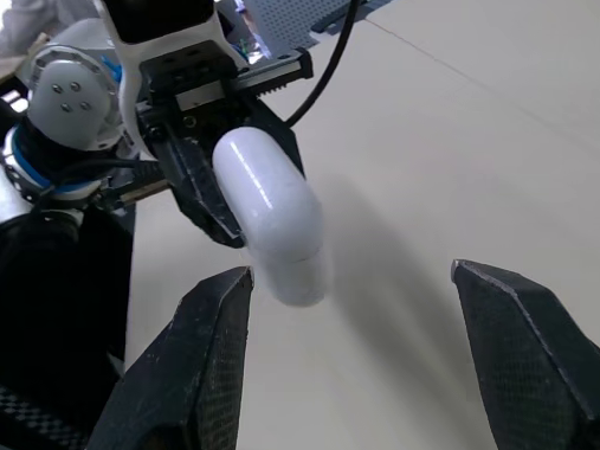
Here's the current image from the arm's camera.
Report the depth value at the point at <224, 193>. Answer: around 12.5 centimetres
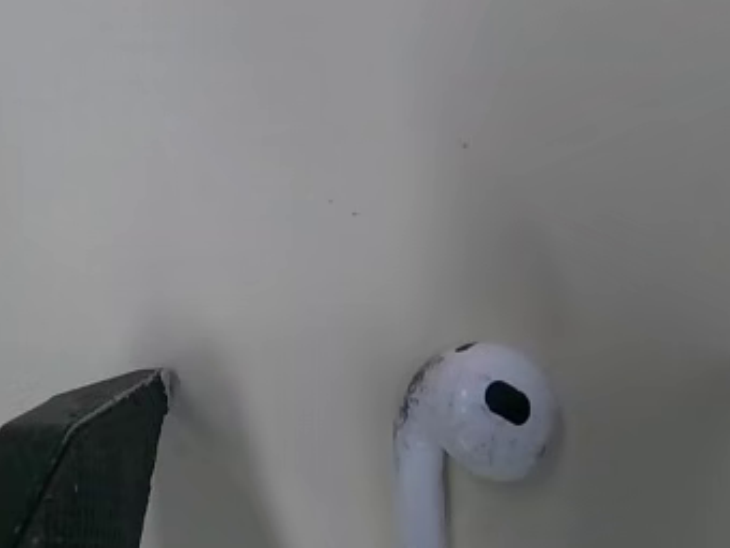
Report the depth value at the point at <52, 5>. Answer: around 9.7 centimetres
